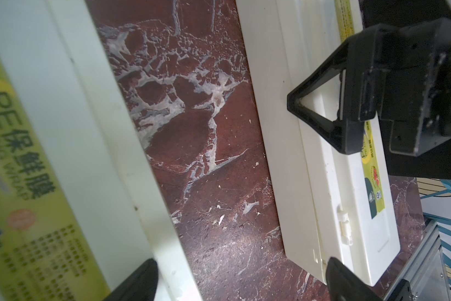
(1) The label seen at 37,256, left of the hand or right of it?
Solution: left
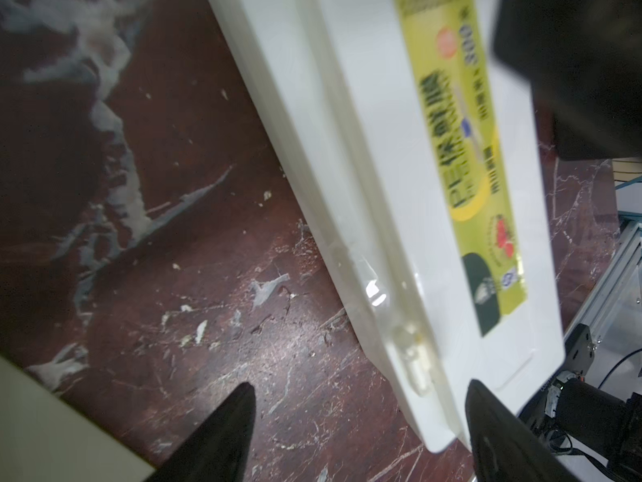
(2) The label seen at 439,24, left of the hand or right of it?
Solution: right
